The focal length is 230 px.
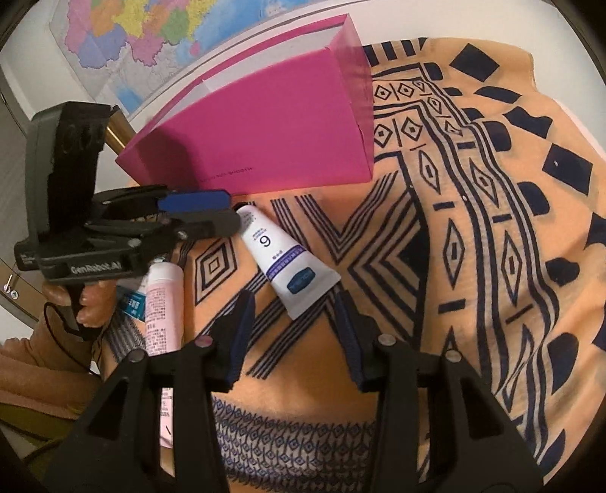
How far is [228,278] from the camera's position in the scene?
171mm

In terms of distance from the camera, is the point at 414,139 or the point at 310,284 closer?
the point at 310,284

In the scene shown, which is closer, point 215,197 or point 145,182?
point 215,197

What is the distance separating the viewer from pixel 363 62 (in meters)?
0.21

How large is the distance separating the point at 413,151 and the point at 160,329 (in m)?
0.24

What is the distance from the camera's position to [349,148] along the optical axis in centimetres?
14.8

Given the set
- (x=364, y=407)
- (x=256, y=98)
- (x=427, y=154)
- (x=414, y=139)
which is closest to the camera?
(x=364, y=407)

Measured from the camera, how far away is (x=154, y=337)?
0.429ft

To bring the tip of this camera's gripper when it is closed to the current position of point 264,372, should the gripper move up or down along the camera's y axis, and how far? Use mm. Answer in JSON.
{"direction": "down", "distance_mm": 41}

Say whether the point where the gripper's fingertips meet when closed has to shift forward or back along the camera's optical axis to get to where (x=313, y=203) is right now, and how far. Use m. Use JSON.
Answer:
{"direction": "forward", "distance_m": 0.051}

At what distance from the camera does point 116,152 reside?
0.41 metres

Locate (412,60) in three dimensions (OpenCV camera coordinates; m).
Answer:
(0.169, -0.253, 0.227)

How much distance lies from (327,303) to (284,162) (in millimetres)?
110

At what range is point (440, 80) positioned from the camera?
0.22 meters

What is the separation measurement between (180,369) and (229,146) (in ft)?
0.53

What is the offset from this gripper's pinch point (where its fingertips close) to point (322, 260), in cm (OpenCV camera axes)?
(1.7, -2.2, 1.7)

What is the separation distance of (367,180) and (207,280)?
0.15 m

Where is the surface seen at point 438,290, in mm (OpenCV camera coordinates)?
(76, 27, 103)

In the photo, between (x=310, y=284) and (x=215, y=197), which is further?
(x=215, y=197)

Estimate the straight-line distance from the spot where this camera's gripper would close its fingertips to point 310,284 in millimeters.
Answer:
13

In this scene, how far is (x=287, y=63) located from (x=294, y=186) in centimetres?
10.8

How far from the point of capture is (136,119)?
0.51 metres

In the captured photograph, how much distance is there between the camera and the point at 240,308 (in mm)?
100

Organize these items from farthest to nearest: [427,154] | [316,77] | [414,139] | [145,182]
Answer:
[145,182] > [414,139] > [427,154] > [316,77]

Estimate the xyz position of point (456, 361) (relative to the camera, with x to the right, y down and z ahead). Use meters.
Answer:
(0.058, 0.044, 0.059)

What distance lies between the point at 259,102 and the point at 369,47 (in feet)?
0.85

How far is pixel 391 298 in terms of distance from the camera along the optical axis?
0.11 metres
